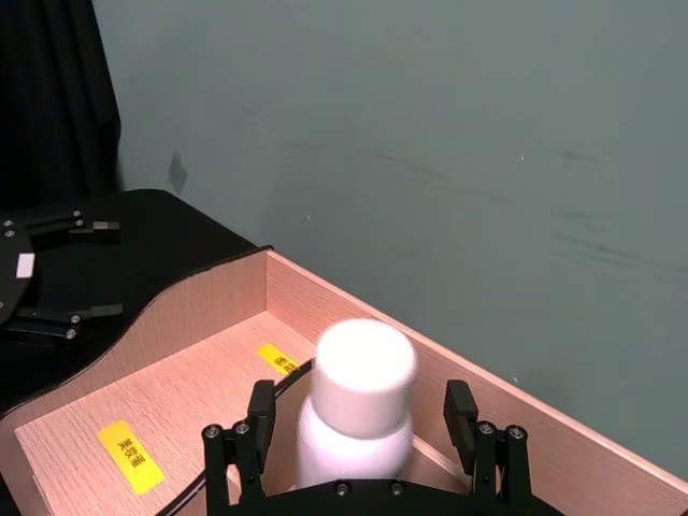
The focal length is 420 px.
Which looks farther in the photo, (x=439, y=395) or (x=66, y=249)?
(x=66, y=249)

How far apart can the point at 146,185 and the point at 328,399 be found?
835 mm

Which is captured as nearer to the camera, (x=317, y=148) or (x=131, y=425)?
(x=131, y=425)

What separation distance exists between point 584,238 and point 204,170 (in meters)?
0.55

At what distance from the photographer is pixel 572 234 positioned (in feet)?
1.06

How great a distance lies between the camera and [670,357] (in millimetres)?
300

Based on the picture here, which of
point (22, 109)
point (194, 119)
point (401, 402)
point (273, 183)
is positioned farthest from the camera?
point (22, 109)

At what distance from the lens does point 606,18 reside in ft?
0.88

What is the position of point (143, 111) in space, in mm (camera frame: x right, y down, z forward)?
(-360, -268, 765)

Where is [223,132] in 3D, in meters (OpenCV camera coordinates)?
(-0.171, -0.181, 0.610)

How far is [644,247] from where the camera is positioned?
291 mm

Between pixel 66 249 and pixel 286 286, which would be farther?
pixel 66 249

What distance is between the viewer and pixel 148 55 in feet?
2.26

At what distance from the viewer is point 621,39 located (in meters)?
0.27

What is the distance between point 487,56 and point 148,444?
35.0 cm

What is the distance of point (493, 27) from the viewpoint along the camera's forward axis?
316 millimetres

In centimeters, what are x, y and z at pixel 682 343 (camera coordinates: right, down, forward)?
(23.7, 5.9, 29.2)

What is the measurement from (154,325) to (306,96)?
0.31 m

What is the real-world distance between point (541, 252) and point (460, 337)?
0.410 ft

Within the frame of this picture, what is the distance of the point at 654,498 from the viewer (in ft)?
0.57

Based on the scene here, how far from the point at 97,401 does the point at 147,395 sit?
0.03 metres

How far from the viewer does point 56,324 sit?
0.844 ft

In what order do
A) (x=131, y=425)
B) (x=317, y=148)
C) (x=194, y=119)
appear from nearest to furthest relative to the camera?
(x=131, y=425) < (x=317, y=148) < (x=194, y=119)
